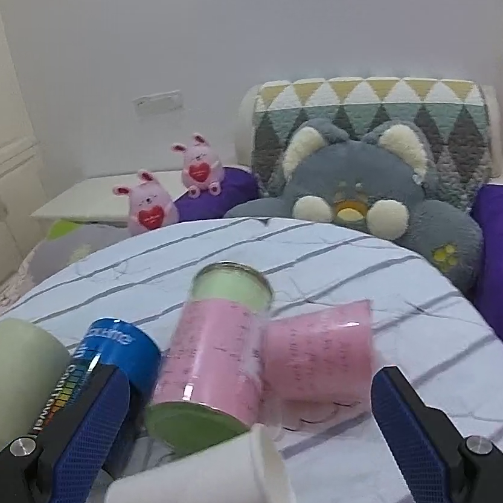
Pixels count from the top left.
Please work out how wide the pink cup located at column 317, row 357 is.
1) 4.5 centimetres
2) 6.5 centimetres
2)
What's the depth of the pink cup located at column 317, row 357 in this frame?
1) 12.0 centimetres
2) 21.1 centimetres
2)
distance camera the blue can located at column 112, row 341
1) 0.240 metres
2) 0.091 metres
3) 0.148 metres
1)
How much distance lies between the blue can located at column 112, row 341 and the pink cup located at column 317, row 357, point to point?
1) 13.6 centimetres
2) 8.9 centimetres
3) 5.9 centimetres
1)
